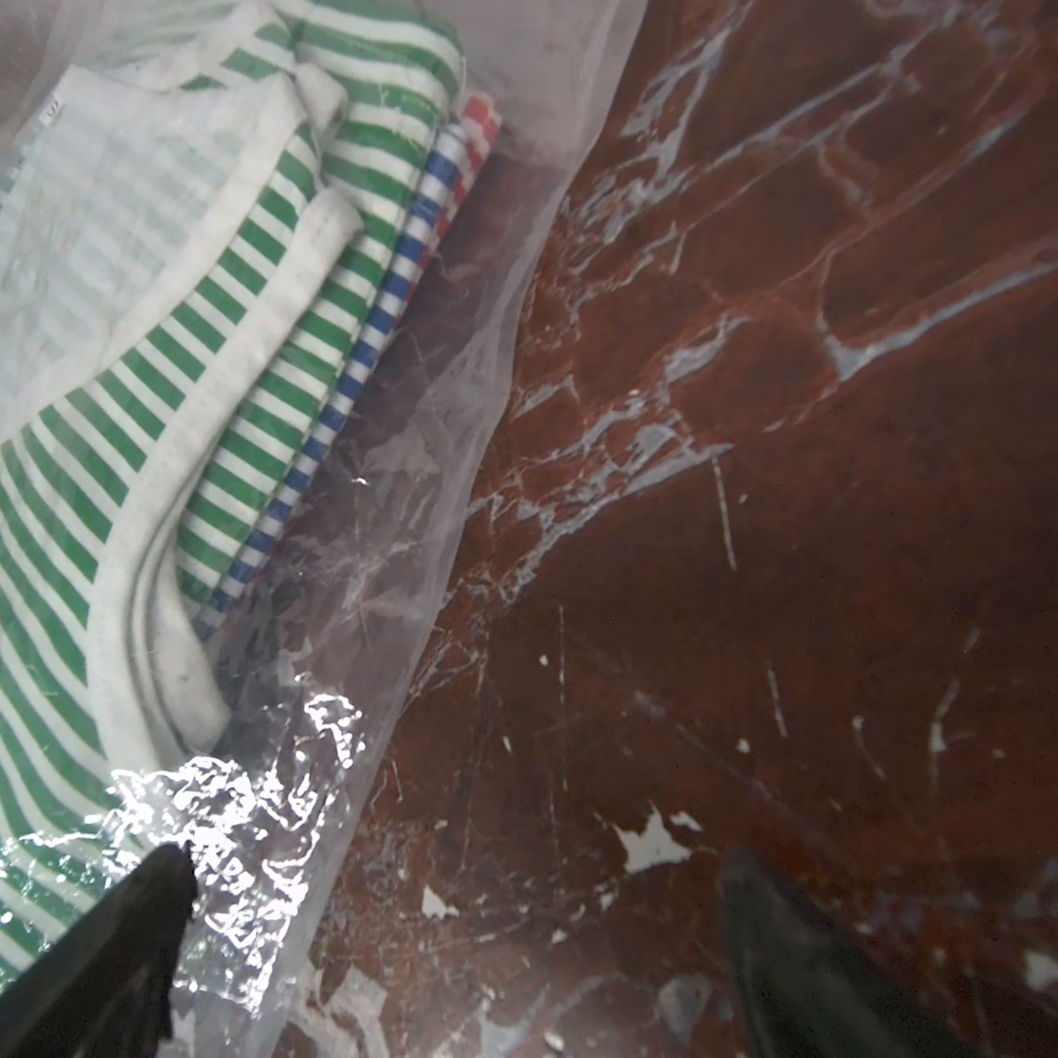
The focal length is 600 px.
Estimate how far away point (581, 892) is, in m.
0.114
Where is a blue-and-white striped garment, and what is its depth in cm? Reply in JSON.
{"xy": [445, 163], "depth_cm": 15.5}
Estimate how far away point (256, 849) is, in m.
0.161
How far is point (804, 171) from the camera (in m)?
0.124
